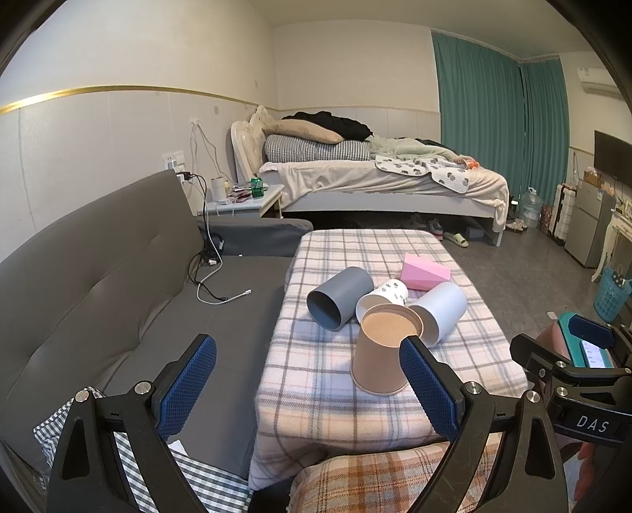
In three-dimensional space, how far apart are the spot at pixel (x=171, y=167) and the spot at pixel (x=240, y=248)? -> It comes to 53.3 cm.
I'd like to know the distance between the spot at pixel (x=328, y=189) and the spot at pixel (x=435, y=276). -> Approximately 136.8 cm.
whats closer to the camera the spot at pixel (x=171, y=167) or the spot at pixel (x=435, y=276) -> The spot at pixel (x=435, y=276).
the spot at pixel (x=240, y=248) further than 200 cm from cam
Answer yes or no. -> no
